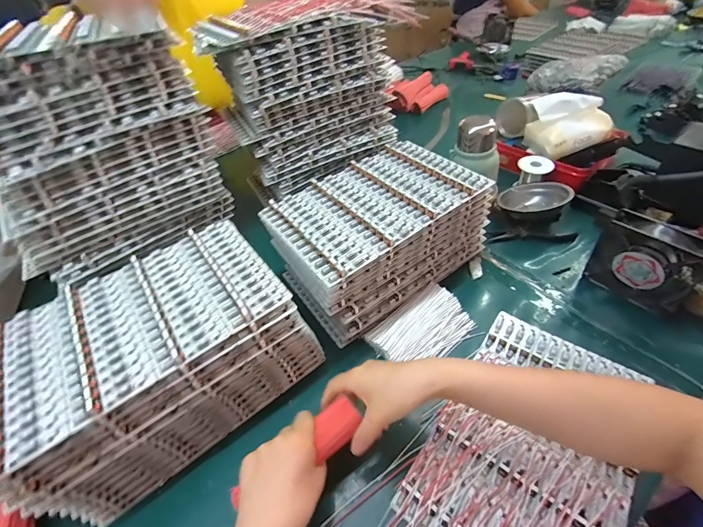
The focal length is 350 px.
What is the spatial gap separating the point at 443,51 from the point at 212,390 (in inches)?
60.68

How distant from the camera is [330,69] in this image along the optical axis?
62.9cm

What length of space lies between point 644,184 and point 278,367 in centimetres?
65.9

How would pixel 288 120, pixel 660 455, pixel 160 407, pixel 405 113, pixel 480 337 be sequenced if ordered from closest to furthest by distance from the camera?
1. pixel 660 455
2. pixel 160 407
3. pixel 480 337
4. pixel 288 120
5. pixel 405 113

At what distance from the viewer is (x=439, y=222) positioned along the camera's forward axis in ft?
1.590

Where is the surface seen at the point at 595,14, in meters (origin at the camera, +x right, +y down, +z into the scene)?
(1.131, -1.153, 1.521)

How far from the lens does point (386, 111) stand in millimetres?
739

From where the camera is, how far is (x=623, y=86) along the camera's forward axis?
98.7 centimetres

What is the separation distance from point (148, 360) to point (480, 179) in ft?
1.573

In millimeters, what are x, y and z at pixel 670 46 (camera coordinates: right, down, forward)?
(1200, -818, 1233)

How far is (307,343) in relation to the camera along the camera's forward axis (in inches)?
18.74

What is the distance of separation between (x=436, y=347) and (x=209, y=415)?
0.302m

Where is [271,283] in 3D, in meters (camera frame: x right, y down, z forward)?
(-0.094, 0.023, 0.419)

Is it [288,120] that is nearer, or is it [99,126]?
[99,126]

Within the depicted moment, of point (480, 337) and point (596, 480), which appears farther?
point (480, 337)

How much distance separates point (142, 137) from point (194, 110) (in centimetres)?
8.8

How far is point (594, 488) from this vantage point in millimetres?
365

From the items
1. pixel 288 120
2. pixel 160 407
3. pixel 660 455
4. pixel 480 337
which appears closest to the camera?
pixel 660 455

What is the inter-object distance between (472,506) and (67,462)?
1.292ft

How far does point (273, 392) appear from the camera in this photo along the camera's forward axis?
0.479 meters

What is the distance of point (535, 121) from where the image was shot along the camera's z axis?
0.693 m

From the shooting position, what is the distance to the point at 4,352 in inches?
15.14
